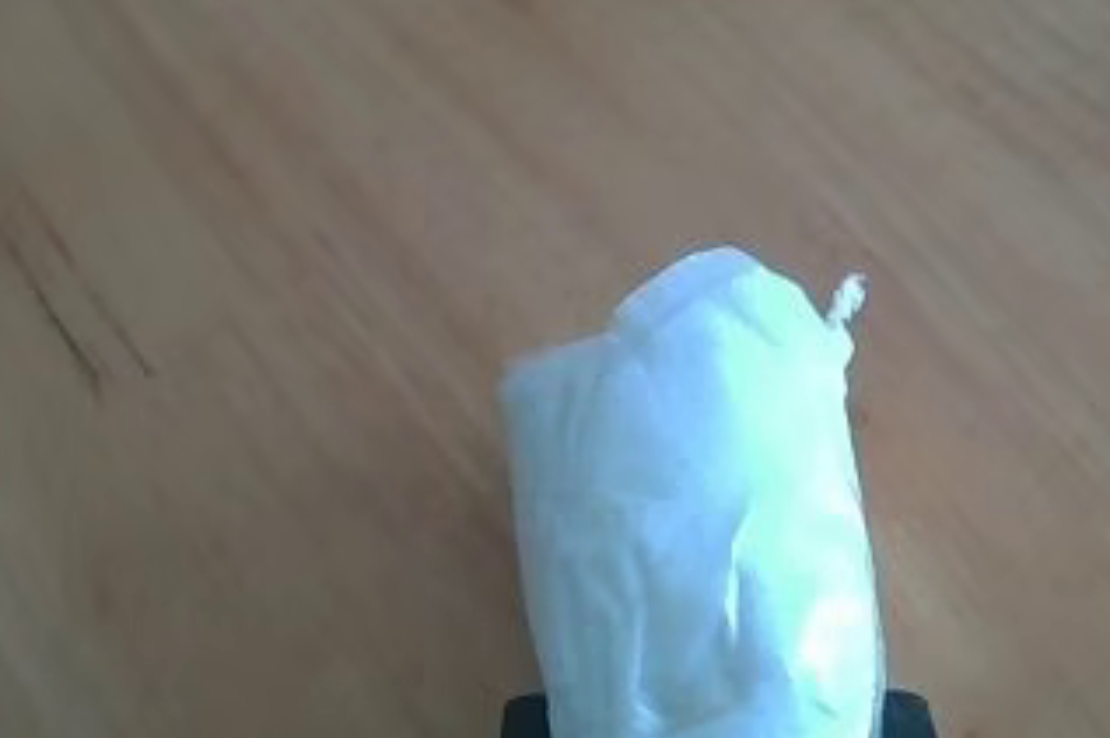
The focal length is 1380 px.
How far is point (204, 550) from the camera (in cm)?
21.9
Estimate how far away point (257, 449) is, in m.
0.225
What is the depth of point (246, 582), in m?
0.216
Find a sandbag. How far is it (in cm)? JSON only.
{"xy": [698, 561], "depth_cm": 15.1}
